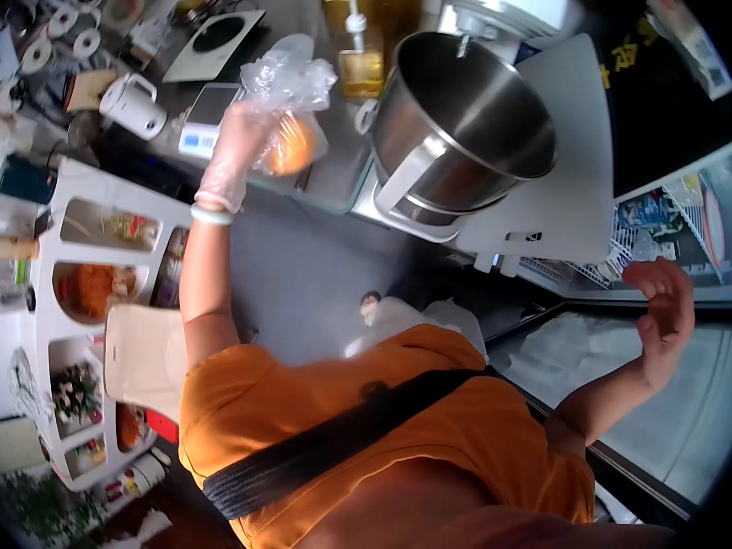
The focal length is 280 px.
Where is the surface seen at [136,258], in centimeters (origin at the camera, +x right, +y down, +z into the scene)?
(-114.9, -6.8, 107.0)

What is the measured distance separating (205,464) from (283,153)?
346mm

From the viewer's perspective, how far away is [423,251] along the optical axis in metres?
1.41

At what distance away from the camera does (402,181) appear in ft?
0.89

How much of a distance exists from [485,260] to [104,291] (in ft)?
4.79

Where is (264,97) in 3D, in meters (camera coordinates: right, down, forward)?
(-0.099, -0.178, 0.229)

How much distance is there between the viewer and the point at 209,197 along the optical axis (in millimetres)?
273

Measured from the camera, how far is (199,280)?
0.31m

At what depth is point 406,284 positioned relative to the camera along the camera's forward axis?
149.3cm

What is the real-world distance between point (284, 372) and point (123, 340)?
121.0 cm

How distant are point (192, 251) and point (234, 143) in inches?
5.64

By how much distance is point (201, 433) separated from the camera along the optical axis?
147 millimetres

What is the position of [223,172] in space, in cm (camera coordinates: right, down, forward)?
(-15.8, -11.4, 26.9)

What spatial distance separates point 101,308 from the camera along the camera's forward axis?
0.84m

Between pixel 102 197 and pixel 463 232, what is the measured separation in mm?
1113

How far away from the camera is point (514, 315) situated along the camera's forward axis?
4.601 ft

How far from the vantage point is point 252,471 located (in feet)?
0.46

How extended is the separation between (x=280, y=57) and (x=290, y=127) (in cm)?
10.6
